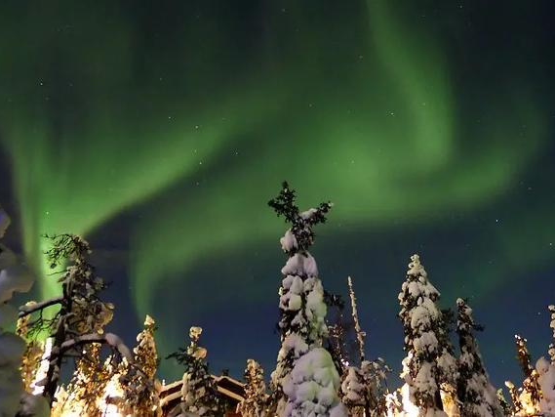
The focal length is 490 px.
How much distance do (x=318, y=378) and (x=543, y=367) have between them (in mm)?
17303

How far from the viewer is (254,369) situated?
4790cm

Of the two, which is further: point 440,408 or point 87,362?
point 440,408

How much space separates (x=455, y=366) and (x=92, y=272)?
2000cm

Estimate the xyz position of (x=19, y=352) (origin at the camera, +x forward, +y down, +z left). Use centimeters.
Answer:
(985, 290, 520)

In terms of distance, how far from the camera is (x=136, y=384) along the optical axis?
1211 centimetres

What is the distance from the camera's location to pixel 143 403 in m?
13.4

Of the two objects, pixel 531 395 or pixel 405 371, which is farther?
pixel 531 395

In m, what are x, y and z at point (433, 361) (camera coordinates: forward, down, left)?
(25.16, 7.89, -8.04)

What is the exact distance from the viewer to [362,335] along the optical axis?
123ft

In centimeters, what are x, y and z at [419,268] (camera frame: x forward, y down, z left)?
(2768, 338, -807)

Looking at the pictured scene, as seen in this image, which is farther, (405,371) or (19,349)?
(405,371)

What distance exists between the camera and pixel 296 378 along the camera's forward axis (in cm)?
1780

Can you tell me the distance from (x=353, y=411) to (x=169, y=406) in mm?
21994

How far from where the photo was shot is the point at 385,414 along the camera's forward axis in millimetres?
41067

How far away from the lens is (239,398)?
5243 cm

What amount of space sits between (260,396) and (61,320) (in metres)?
37.2

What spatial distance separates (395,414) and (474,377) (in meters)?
34.0

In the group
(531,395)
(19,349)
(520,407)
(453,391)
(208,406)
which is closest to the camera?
(19,349)

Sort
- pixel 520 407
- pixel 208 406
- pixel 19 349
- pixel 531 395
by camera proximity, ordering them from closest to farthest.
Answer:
pixel 19 349, pixel 208 406, pixel 531 395, pixel 520 407

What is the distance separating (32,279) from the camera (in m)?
10.2

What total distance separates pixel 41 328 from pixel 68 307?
2.46 ft

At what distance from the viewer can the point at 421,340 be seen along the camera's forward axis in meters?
25.3
